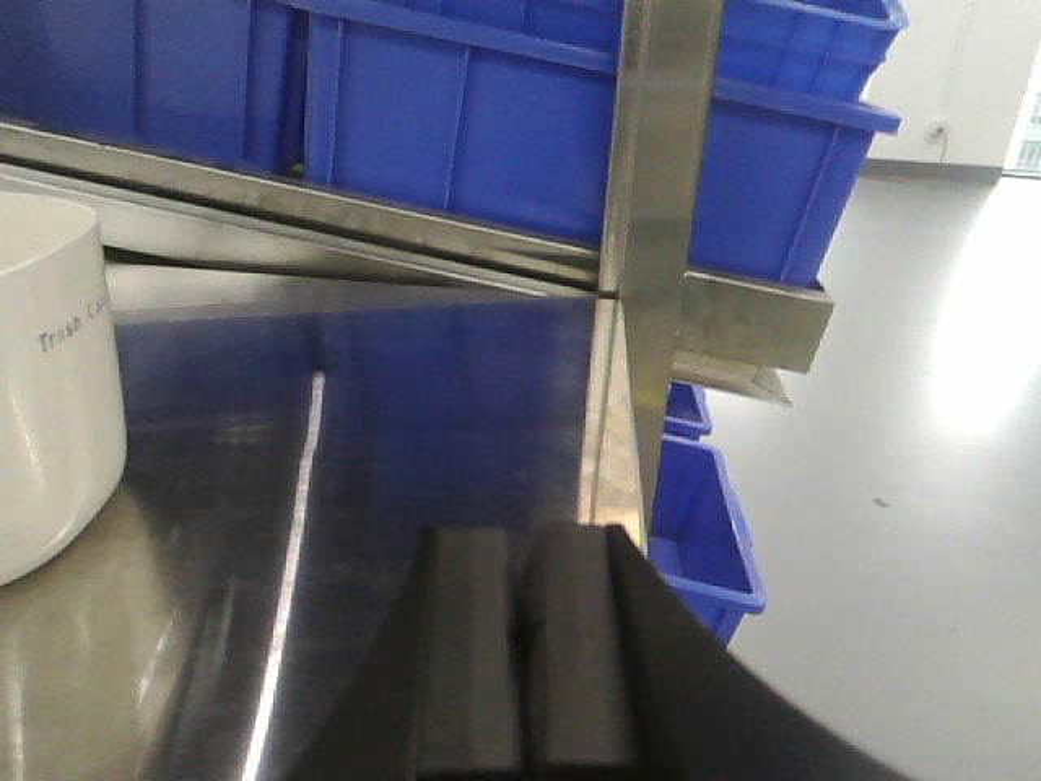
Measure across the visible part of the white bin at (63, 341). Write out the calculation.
Real size: about 14.0 cm
Endpoints: (63, 199), (63, 549)
Apparent size = 549 - 199 = 350 px
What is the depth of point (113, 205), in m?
0.618
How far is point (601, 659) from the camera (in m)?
0.088
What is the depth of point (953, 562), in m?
1.628
